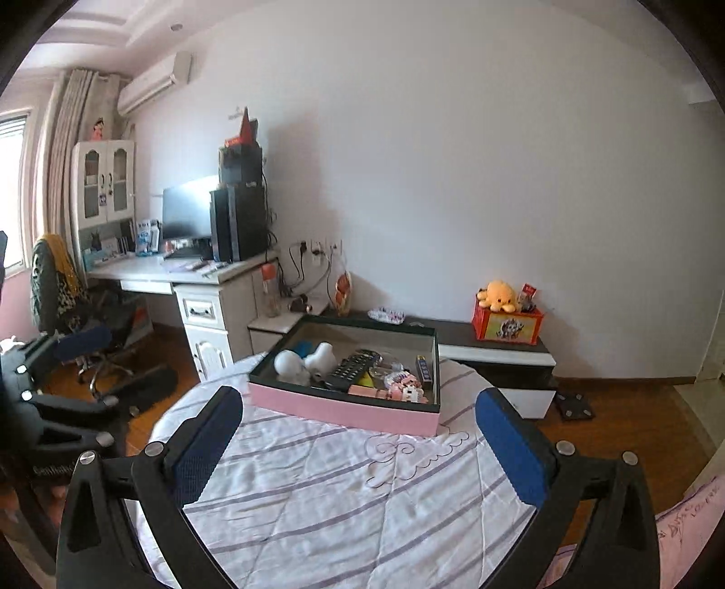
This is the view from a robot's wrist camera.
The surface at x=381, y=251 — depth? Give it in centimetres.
138 cm.
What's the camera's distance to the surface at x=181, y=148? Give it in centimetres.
140 cm.
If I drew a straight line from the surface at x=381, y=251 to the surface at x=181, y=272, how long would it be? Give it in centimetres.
98 cm.
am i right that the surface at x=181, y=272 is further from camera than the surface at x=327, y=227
No.
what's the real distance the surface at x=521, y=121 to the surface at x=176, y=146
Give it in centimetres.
214 cm.
